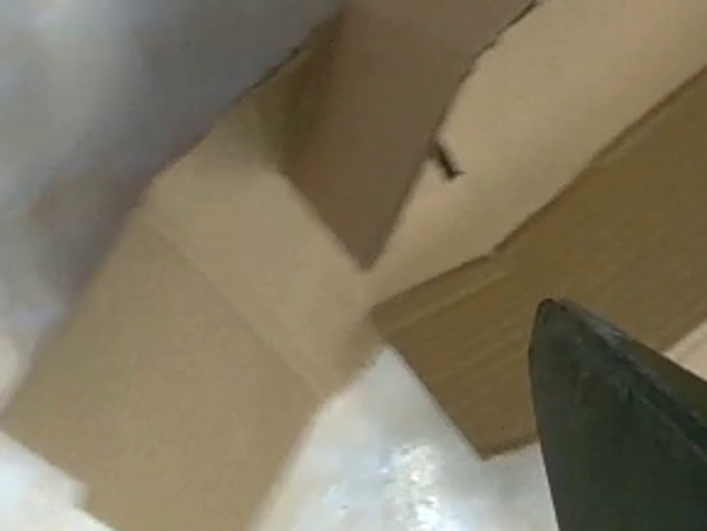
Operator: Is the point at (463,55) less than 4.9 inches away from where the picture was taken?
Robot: No
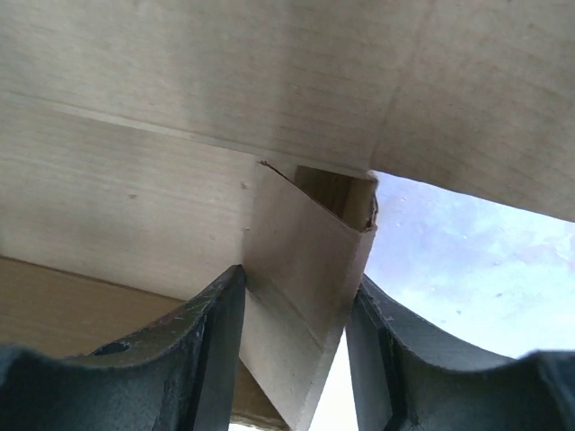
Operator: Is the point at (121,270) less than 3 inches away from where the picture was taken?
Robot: No
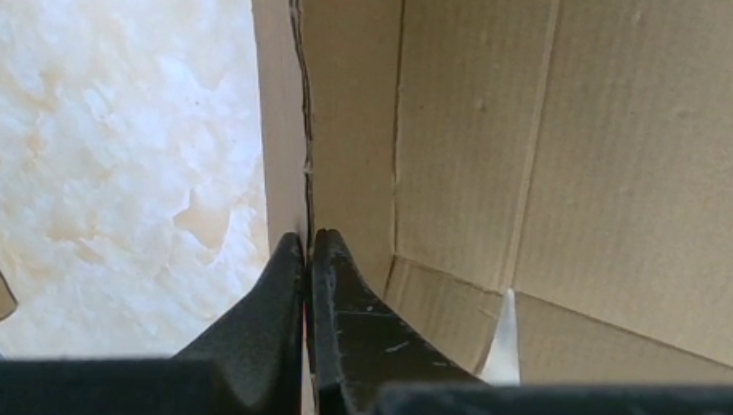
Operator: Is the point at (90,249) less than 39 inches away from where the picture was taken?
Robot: Yes
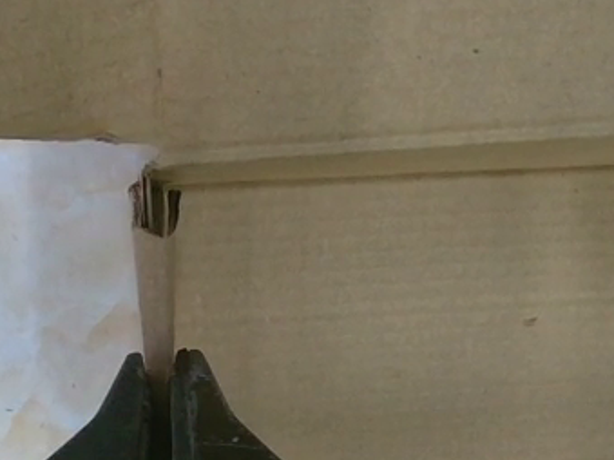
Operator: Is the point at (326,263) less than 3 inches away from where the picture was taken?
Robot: No
